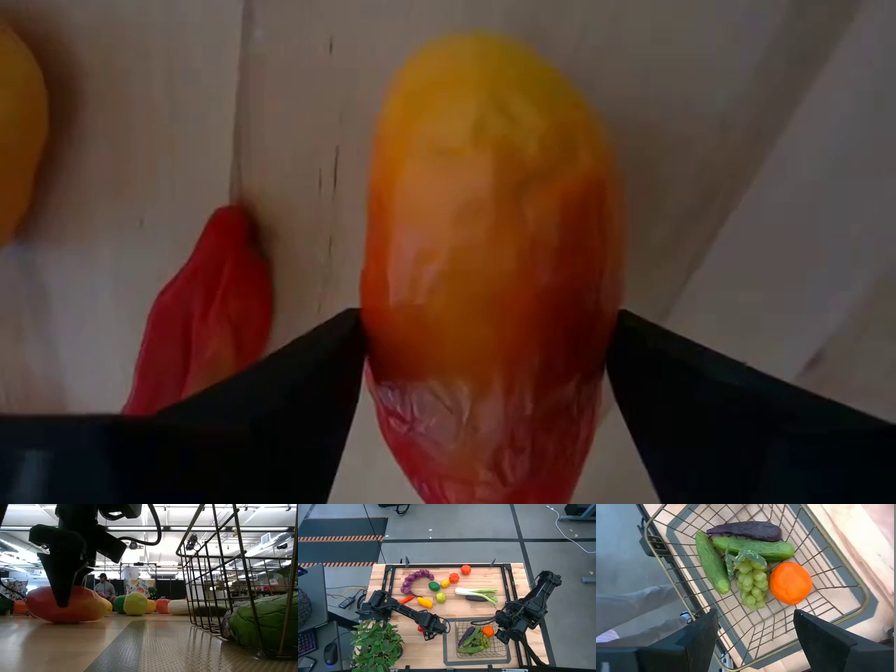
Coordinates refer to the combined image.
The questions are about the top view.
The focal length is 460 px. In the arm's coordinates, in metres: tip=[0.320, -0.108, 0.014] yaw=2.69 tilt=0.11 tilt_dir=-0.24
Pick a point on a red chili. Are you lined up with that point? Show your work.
Red chili: pixel (196, 322)
Spot straight below the gripper: (492, 335)
Gap right in the image ≈ -0.084 m
Gap up in the image ≈ -0.006 m (measured parallel to the ground, though from here the point appears above the landing spot)
Image right, in the arm's axes = (cos(yaw), sin(yaw)) = (cos(2.69), sin(2.69)) = (-0.900, 0.436)
Image up, in the arm's axes = (-sin(yaw), cos(yaw)) = (-0.436, -0.900)
Move = gap right · image right + gap up · image up = -0.084 · (-0.900, 0.436) + (-0.006) · (-0.436, -0.900) = (0.078, -0.031) m
New position = tip + move = (0.320, -0.108) + (0.078, -0.031) = (0.398, -0.139) m
Length of the move = √(0.078² + (-0.031)²) = 0.084 m
Lined up (within 0.02 m)? 0.084 ≥ 0.02, so no
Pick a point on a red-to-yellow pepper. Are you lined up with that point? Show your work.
Red-to-yellow pepper: pixel (489, 196)
Spot straight below the gripper: (492, 335)
Gap right in the image ≈ -0.002 m
Gap up in the image ≈ 0.039 m
Image right, in the arm's axes = (cos(yaw), sin(yaw)) = (cos(2.69), sin(2.69)) = (-0.900, 0.436)
Image up, in the arm's axes = (-sin(yaw), cos(yaw)) = (-0.436, -0.900)
Move = gap right · image right + gap up · image up = -0.002 · (-0.900, 0.436) + 0.039 · (-0.436, -0.900) = (-0.015, -0.036) m
New position = tip + move = (0.320, -0.108) + (-0.015, -0.036) = (0.305, -0.144) m
Length of the move = √((-0.015)² + (-0.036)²) = 0.039 m
Lined up (within 0.02 m)? 0.039 ≥ 0.02, so no
